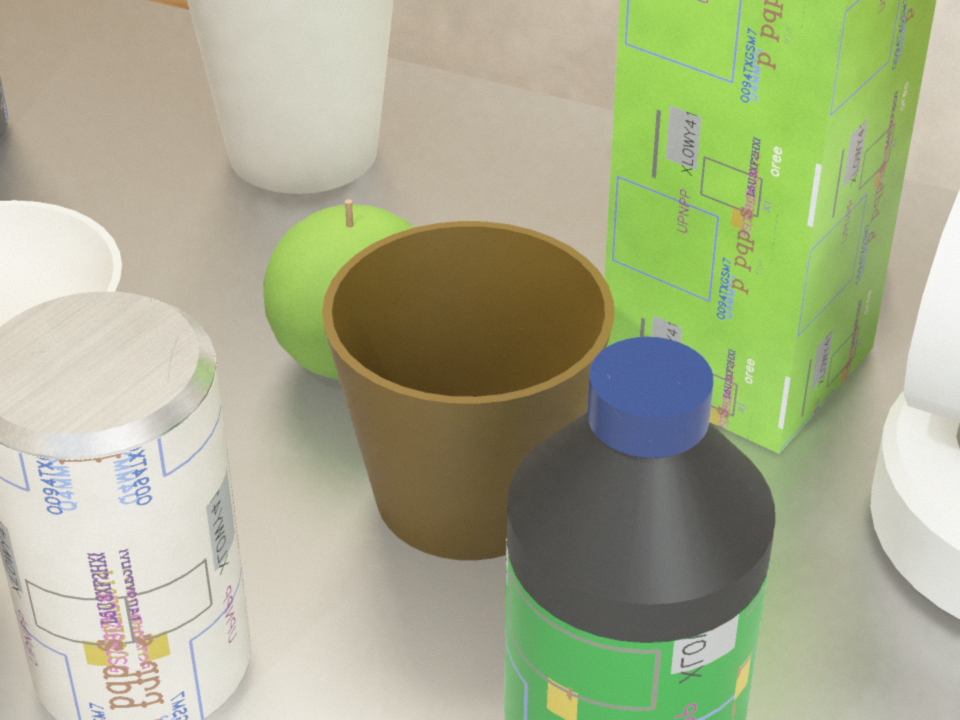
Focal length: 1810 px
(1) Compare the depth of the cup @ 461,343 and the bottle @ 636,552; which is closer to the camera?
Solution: The bottle is closest.
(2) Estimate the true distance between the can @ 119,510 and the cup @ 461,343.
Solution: ~176 mm
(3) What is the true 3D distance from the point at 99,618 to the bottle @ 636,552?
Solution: Approximately 152 mm.
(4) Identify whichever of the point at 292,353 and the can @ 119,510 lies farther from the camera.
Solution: The point at 292,353 is the farther one.
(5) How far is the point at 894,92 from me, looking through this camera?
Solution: About 575 mm.
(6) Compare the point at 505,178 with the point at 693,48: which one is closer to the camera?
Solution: I'd say the point at 693,48.
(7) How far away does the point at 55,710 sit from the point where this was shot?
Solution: 527 mm or so.
